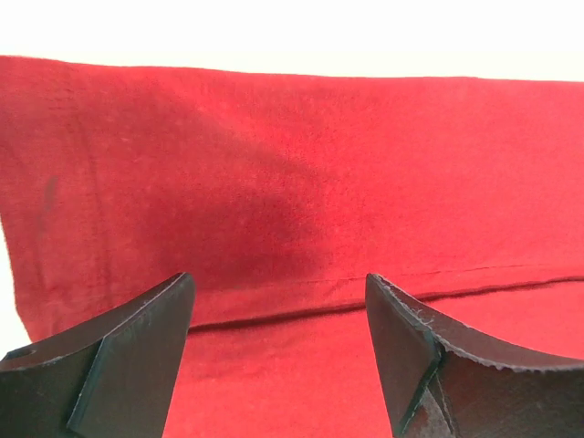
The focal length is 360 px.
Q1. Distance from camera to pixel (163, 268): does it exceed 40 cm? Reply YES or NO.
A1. NO.

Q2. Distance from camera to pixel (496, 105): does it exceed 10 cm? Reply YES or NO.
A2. YES.

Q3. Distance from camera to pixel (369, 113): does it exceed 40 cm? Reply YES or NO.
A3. NO.

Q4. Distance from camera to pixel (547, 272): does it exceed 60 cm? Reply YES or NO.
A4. NO.

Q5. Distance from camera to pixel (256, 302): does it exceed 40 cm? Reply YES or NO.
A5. NO.

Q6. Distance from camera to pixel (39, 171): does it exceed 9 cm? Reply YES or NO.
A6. YES.

